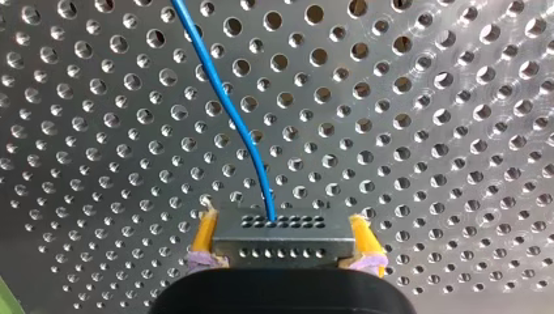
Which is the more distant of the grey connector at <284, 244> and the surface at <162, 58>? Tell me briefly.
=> The surface at <162, 58>, by depth.
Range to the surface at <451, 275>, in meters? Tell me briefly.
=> 0.264 metres, roughly.
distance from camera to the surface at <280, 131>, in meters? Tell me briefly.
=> 0.220 metres.
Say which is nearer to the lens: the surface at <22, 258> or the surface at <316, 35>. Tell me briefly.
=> The nearer one is the surface at <316, 35>.
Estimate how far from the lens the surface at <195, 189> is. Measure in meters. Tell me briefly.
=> It's roughly 0.246 metres from the lens.
